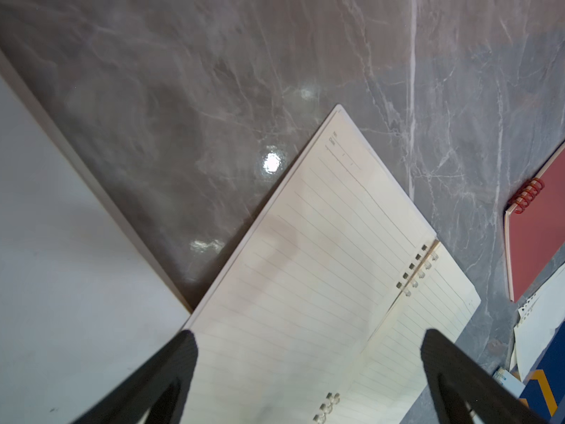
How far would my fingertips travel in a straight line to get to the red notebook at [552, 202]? 40.0cm.
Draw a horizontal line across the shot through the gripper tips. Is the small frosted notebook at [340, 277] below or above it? Above.
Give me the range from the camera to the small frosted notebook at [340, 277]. 18.0cm.
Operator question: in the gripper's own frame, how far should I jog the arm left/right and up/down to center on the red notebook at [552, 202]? Right by 32.6cm and down by 4.9cm.
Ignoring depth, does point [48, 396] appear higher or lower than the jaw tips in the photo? Lower.
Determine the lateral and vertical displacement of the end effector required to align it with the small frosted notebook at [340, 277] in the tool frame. Right by 2.3cm and down by 3.7cm.
